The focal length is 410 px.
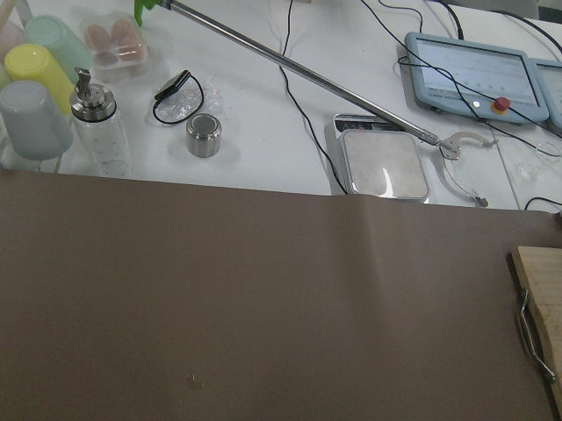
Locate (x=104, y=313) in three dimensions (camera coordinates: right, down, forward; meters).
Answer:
(-0.190, 0.108, 0.438)

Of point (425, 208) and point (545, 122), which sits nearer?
point (425, 208)

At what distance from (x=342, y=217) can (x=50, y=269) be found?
357 millimetres

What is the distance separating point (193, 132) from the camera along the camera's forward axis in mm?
643

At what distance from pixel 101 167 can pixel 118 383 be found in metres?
0.30

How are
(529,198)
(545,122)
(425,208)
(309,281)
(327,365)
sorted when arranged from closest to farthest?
1. (327,365)
2. (309,281)
3. (425,208)
4. (529,198)
5. (545,122)

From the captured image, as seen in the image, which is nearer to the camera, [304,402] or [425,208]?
[304,402]

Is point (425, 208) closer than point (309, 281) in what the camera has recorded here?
No

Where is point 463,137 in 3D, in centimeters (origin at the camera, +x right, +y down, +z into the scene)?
(36.3, -15.2, 81.7)

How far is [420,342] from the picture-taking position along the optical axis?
48.9 cm

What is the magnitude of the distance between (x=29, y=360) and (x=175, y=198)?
23.2 centimetres

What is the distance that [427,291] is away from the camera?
0.52m

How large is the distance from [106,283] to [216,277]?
121 mm

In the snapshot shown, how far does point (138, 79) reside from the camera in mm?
741

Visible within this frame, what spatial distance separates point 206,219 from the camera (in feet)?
1.69

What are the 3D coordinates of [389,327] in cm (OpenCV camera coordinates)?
(13.0, 13.8, 49.1)

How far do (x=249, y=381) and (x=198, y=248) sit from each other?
0.16 meters

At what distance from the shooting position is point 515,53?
94.9 centimetres

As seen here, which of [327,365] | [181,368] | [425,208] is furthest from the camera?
[425,208]

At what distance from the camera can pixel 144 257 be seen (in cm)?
47.6

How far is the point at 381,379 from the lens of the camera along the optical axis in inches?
18.10

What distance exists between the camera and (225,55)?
0.81 metres

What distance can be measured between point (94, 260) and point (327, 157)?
1.402 ft
